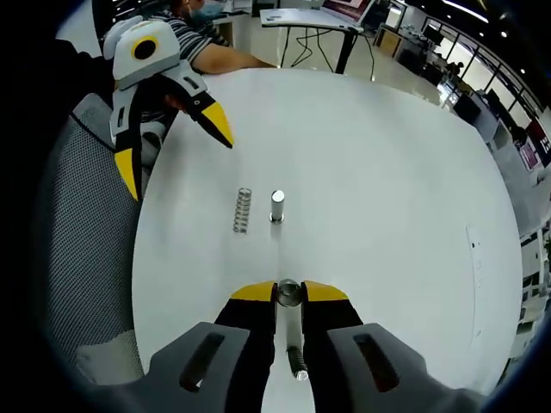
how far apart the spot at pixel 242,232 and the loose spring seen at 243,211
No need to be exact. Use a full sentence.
The spot at pixel 242,232 and the loose spring seen at 243,211 sit about 3 cm from each other.

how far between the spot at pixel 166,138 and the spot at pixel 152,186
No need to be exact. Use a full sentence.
Measured point to point, the spot at pixel 166,138 and the spot at pixel 152,186 are 10 cm apart.

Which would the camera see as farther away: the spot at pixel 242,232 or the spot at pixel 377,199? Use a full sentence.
For the spot at pixel 242,232 versus the spot at pixel 377,199, the deeper object is the spot at pixel 377,199.

